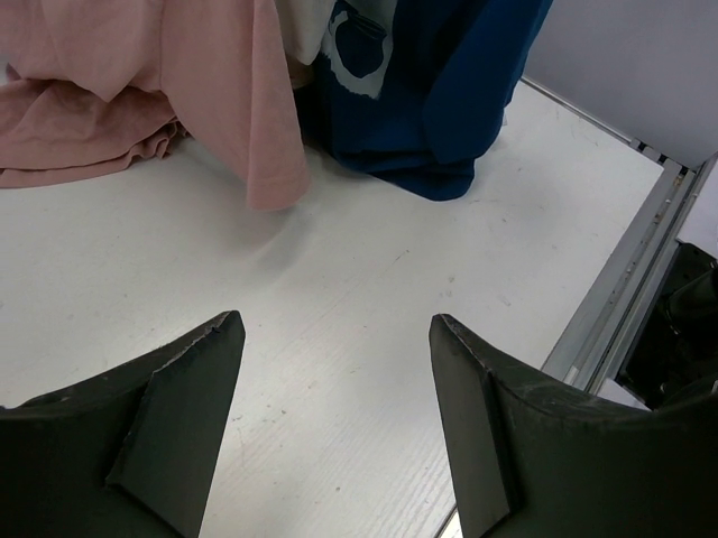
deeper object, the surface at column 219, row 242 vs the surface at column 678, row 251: The surface at column 678, row 251.
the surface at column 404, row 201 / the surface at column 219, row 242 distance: 7 inches.
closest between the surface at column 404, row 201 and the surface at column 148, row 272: The surface at column 148, row 272.
